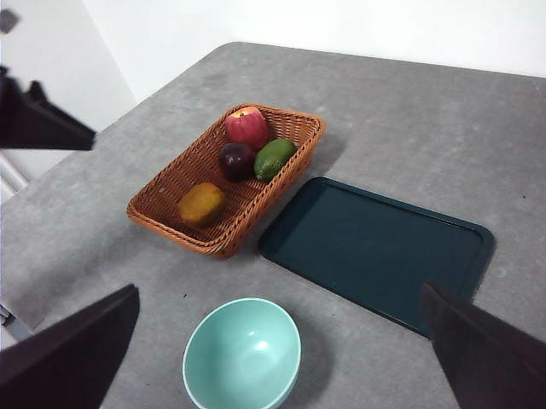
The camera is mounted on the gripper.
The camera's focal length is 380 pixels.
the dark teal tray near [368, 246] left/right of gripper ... right
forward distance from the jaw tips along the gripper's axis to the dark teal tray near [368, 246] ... 33.7 cm
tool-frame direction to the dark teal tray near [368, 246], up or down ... down
